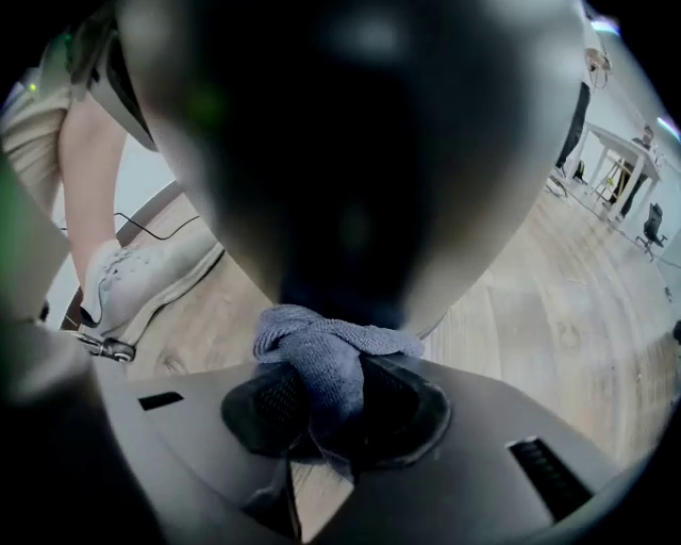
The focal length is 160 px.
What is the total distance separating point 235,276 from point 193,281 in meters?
0.081

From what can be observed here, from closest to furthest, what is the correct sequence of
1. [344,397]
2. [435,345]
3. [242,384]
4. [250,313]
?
[242,384] → [344,397] → [435,345] → [250,313]

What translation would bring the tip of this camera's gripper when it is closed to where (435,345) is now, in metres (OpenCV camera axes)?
(0.095, 0.015, 0.020)

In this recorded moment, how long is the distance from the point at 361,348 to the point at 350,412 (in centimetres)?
4.1

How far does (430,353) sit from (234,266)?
274 mm

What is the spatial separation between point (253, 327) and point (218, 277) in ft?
0.383

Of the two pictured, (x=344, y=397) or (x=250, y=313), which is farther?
(x=250, y=313)

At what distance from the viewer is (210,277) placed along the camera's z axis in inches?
8.48

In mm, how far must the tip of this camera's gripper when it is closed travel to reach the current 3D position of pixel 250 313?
118

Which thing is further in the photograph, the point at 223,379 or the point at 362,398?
the point at 362,398

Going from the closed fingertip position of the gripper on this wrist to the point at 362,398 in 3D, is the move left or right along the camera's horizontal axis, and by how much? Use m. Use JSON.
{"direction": "right", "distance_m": 0.021}

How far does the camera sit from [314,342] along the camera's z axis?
0.077m

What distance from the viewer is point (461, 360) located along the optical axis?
0.114 meters

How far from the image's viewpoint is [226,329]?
162mm

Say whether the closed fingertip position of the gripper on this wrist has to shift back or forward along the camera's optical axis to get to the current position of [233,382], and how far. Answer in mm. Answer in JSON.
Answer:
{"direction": "back", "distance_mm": 53}

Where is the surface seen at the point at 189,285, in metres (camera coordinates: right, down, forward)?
(-0.237, 0.024, 0.201)

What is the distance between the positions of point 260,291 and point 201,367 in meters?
0.117

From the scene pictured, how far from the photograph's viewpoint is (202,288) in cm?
20.3

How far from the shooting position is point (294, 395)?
0.225 ft

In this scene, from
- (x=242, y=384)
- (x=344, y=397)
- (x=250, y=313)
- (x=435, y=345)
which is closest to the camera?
(x=242, y=384)

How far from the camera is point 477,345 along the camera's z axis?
118 millimetres

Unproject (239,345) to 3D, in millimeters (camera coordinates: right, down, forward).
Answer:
(-107, 81, 150)

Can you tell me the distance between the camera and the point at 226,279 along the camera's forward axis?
209 millimetres

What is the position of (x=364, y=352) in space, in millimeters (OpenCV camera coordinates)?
(14, 46, 84)

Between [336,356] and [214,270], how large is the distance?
0.252 metres

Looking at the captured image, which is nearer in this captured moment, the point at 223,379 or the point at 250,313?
the point at 223,379

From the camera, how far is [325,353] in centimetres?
7.5
